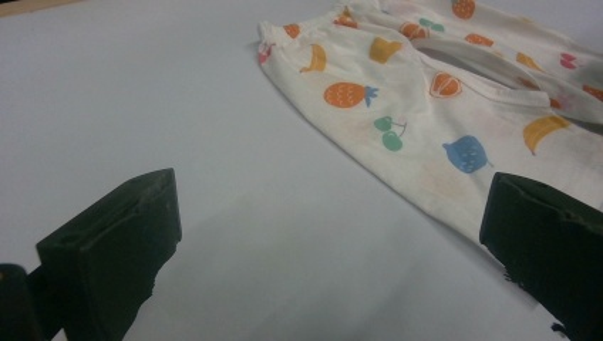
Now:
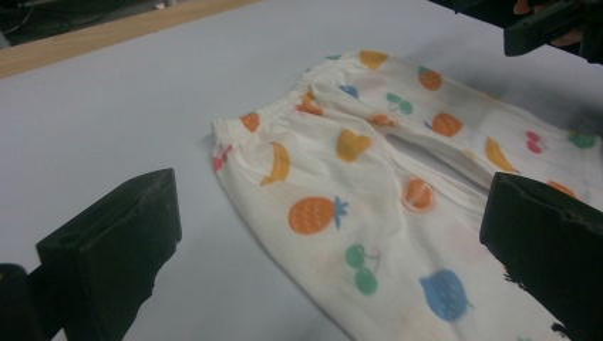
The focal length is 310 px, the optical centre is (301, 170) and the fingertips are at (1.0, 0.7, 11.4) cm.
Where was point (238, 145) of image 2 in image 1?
[280, 47]
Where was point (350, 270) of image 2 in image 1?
[378, 132]
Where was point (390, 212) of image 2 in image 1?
[417, 96]
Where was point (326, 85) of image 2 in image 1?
[361, 5]
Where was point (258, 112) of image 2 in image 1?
[298, 24]
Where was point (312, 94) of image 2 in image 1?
[348, 12]
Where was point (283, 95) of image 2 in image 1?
[322, 15]
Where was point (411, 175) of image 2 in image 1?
[439, 71]
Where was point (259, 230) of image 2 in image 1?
[297, 101]
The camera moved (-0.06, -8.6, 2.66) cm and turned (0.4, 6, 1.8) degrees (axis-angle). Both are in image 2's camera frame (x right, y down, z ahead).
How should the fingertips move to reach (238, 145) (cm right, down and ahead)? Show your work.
Match in image 1: (280, 47)
Lens distortion: small
Corrected for the turn = (280, 47) rotated by (-0.4, -6, -1.8) degrees = (243, 49)
Shift in y = 49 - 145 = -96 px
Pixels from centre = 49 - 170 = -121 px
Depth = (focal length × move down - pixels from centre × move ahead) / shift = (310 × (-8.6) - (-121) × 2.66) / (-96) = (-2666 - (-321.86)) / (-96) = -2344.14 / (-96) = 24.4 cm
Right of the camera = (x - centre x) × depth / focal length = (238 - 301) × 24.4 / 310 = -5.0 cm
Down from the camera = (y - centre y) × depth / focal length = (145 - 170) × 24.4 / 310 = -2.0 cm
Offset = (right, down, depth) - fingertips = (-5.0, -2.0, 24.4) - (1.0, 0.7, 11.4) = (-6.0, -2.7, 13.0) cm
Between the fingers? no
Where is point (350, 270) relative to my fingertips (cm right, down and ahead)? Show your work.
Match in image 1: (378, 132)
Lens distortion: small
Corrected for the turn = (378, 132) rotated by (-0.4, -6, -1.8) degrees = (343, 133)
Shift in y = 133 - 270 = -137 px
Pixels from centre = 133 - 170 = -37 px
Depth = (focal length × move down - pixels from centre × move ahead) / shift = (310 × (-8.6) - (-37) × 2.66) / (-137) = (-2666 - (-98.42)) / (-137) = -2567.58 / (-137) = 18.7 cm
Right of the camera = (x - centre x) × depth / focal length = (350 - 301) × 18.7 / 310 = 3.0 cm
Down from the camera = (y - centre y) × depth / focal length = (270 - 170) × 18.7 / 310 = 6.0 cm
Offset = (right, down, depth) - fingertips = (3.0, 6.0, 18.7) - (1.0, 0.7, 11.4) = (2.0, 5.3, 7.3) cm
Between the fingers? no
